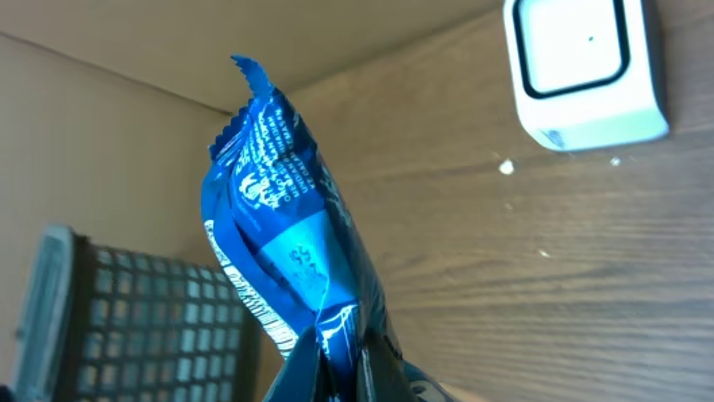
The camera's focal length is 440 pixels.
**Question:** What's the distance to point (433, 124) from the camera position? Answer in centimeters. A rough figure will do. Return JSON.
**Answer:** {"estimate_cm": 48}

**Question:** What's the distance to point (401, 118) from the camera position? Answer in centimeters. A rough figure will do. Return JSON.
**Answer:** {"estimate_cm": 52}

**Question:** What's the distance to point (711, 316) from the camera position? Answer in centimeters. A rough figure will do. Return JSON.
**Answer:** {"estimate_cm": 29}

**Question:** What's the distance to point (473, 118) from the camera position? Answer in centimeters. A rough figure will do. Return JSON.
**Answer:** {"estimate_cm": 44}

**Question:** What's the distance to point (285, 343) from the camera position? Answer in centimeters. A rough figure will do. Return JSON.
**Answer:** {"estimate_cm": 9}

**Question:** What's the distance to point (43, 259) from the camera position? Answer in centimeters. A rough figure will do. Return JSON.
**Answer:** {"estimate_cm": 61}

